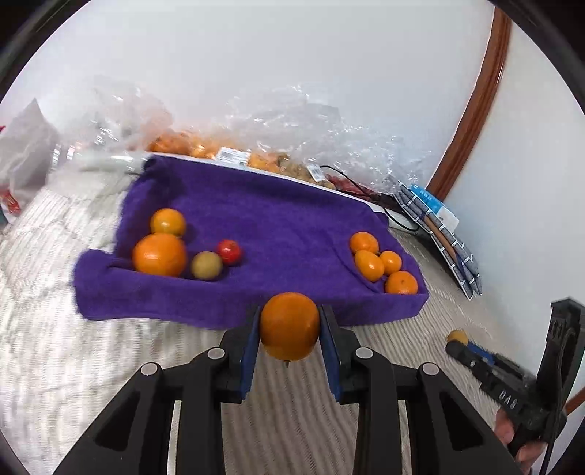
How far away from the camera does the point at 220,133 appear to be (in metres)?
0.367

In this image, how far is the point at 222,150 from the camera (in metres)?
0.350

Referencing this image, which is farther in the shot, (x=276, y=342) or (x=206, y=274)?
(x=206, y=274)

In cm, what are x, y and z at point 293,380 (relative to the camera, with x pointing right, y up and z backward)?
(0.3, -9.6, -15.1)

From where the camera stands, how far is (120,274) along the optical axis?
0.119 m

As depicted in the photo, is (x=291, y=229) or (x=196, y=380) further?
(x=291, y=229)

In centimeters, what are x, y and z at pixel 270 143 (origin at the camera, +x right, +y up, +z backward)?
(-3.7, 21.2, -39.7)

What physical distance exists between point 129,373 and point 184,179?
9.57 inches

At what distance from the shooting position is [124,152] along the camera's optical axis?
8.75 inches

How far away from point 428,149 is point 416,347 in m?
0.614

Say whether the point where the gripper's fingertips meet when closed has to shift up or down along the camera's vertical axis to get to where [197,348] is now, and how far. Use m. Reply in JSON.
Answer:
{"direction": "down", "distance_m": 0.034}

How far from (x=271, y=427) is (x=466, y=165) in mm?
826

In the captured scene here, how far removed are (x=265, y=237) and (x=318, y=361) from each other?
0.482 feet

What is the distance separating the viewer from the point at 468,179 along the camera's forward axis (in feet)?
1.722

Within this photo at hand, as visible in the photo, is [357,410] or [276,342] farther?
[357,410]

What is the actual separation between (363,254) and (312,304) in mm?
169

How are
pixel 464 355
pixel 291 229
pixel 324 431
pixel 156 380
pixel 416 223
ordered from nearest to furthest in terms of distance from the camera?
pixel 156 380
pixel 324 431
pixel 464 355
pixel 291 229
pixel 416 223

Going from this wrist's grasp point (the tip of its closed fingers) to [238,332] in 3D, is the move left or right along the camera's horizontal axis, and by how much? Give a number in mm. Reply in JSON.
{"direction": "left", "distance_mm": 22}

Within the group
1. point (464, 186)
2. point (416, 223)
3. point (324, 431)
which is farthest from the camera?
point (464, 186)

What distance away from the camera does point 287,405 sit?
0.439 feet

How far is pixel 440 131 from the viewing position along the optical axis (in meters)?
0.505

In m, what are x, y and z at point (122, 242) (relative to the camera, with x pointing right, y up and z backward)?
(-0.131, 0.009, -0.141)

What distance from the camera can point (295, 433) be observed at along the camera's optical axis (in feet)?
0.387

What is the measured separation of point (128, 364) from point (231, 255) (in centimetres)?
12.9

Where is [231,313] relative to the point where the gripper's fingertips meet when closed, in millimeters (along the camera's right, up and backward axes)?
(-42, -9, -27)

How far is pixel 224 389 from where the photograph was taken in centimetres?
6.3

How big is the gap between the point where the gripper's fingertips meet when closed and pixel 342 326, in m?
0.096
